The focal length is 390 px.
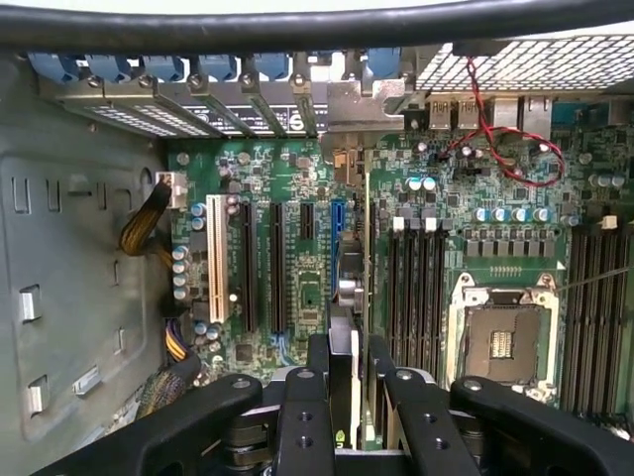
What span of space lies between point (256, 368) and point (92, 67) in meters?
0.21

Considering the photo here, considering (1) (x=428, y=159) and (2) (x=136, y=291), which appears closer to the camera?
(2) (x=136, y=291)

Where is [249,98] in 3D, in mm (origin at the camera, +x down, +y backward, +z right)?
(-60, -162, -28)

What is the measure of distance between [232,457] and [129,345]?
0.540 ft

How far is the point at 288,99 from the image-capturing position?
0.569 feet

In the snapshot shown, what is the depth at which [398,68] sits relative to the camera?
0.14 m

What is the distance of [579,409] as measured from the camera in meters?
0.27

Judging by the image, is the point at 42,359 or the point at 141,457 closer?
the point at 141,457

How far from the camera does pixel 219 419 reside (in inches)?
3.58

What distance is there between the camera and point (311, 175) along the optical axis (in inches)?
10.46

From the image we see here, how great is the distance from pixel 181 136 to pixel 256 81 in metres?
0.12

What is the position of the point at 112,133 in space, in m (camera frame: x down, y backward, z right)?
(-0.059, -0.211, -0.111)

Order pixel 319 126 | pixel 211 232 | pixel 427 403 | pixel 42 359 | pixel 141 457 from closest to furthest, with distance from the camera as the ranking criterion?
pixel 141 457, pixel 427 403, pixel 42 359, pixel 319 126, pixel 211 232

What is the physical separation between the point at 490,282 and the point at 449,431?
21.1 centimetres

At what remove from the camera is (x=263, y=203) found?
268 millimetres

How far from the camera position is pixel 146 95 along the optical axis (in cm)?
15.3

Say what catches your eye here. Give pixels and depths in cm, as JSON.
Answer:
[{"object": "case", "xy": [78, 249], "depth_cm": 18.4}]

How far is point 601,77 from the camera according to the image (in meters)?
0.20
